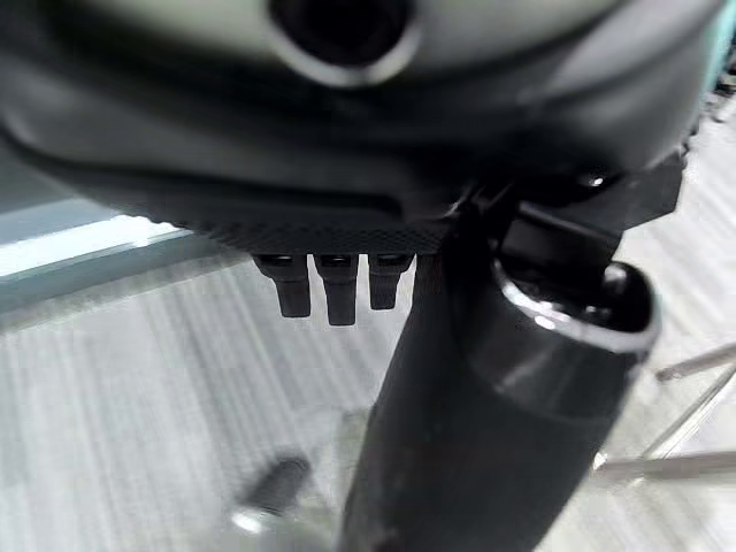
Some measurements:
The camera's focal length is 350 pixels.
Roughly how far is the point at (413,143) from the point at (407,430) in the actual scene, in centimeters? -> 8.6 centimetres
Depth-wise, the point at (413,143) or the point at (519,530): which comes first? -> The point at (413,143)
Between the point at (349,404) and the point at (357,228), which is nearer the lens? -> The point at (357,228)
